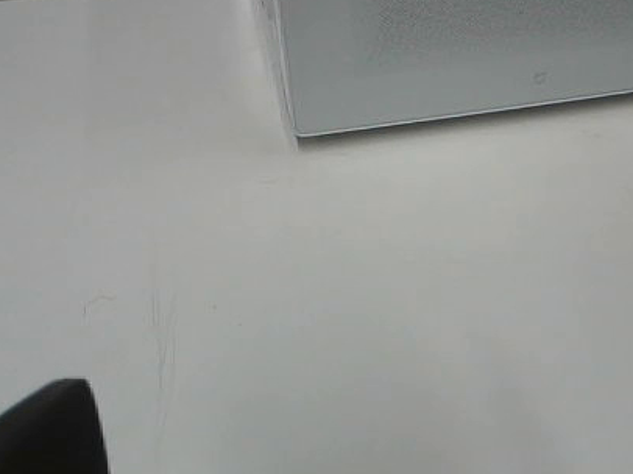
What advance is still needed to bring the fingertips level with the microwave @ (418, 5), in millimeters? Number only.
390

